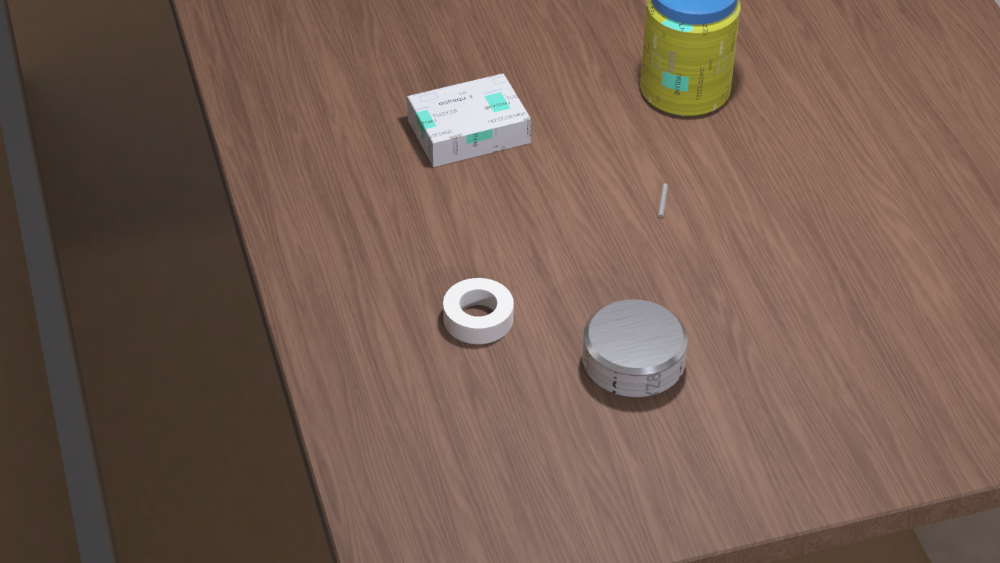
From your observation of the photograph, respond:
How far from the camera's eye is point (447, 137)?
5.887ft

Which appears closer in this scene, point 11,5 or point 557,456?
point 557,456

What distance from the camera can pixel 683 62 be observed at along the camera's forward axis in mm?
1813

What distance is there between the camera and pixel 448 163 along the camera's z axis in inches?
71.40

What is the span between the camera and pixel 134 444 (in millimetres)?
2734

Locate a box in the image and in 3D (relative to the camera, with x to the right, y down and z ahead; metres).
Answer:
[468, 119], at (-0.028, -0.147, 1.812)

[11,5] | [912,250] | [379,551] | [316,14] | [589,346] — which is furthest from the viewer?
[11,5]

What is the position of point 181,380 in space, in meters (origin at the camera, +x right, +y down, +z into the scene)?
(-0.452, 0.140, 2.819)

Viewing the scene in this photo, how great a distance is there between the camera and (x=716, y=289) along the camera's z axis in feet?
5.590

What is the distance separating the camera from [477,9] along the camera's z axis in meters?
1.977

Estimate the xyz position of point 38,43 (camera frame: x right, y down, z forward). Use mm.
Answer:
(-778, -402, 3355)

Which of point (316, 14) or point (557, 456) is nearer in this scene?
point (557, 456)

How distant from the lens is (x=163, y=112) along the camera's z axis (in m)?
3.231

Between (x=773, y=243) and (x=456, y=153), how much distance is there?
0.982ft

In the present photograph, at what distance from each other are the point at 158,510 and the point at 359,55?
3.129 ft

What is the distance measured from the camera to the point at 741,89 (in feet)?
6.212

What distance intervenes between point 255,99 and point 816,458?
648 millimetres

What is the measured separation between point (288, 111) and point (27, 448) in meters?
1.048
